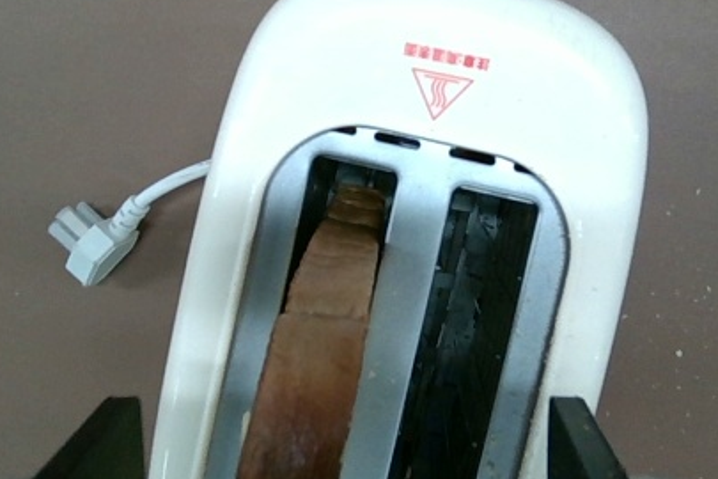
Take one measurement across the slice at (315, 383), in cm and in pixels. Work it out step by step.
Physical size ≈ 1.8 cm
Edges: (262, 372), (354, 392)
Size in pixels = sqrt((354 - 262)^2 + (392 - 372)^2) = 94 px
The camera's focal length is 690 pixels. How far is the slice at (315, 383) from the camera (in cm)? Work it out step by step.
Depth = focal length * physical size / size in pixels = 690 * 1.8 / 94 = 13.2 cm
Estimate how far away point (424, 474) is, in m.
0.22
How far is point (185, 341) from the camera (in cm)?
20.1
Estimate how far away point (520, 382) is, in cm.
19.8
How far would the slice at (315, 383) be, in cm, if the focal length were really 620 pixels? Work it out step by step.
Depth = focal length * physical size / size in pixels = 620 * 1.8 / 94 = 11.9 cm
